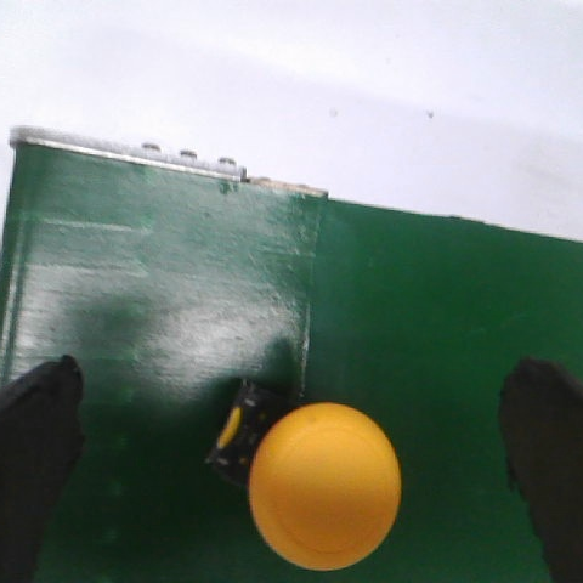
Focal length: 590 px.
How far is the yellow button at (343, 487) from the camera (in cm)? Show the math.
True size ≈ 4.0 cm
Endpoints: (249, 487), (400, 487)
Size in pixels = 400 - 249 = 151 px
Distance = focal length × true size / size in pixels = 590 × 4.0 / 151 = 15.6 cm
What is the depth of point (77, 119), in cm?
27.2
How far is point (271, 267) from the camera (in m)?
0.221
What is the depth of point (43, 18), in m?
0.272
